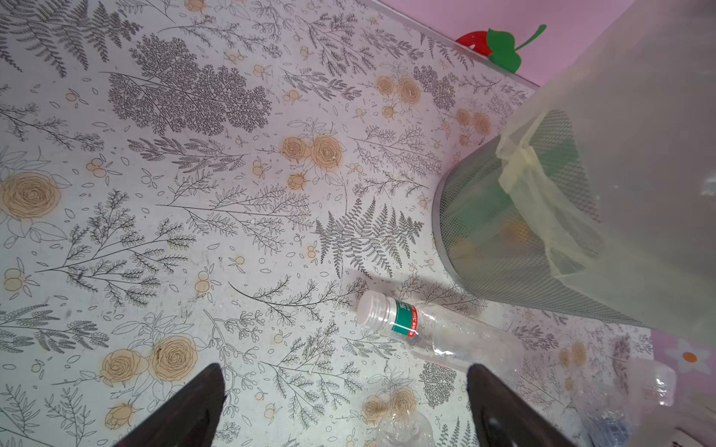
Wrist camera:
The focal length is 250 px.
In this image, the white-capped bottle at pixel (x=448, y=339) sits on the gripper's right.
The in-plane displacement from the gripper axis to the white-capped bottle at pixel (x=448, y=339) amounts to 10.7 cm to the right and 13.0 cm down.
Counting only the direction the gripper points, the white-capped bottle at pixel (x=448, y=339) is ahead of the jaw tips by 12.9 cm.
